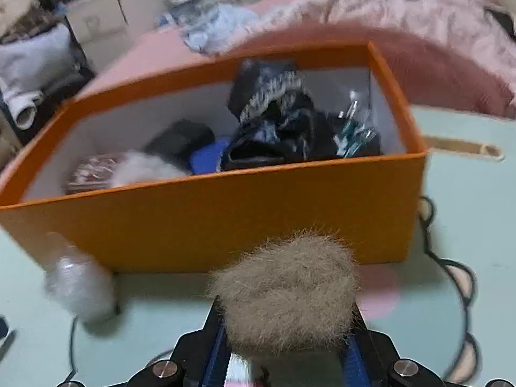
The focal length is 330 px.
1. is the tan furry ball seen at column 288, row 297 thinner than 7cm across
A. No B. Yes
B.
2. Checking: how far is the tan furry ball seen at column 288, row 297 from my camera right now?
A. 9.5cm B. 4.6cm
A.
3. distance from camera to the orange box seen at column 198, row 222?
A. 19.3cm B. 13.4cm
B.
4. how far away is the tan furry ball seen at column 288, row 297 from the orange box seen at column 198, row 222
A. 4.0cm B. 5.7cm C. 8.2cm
B.
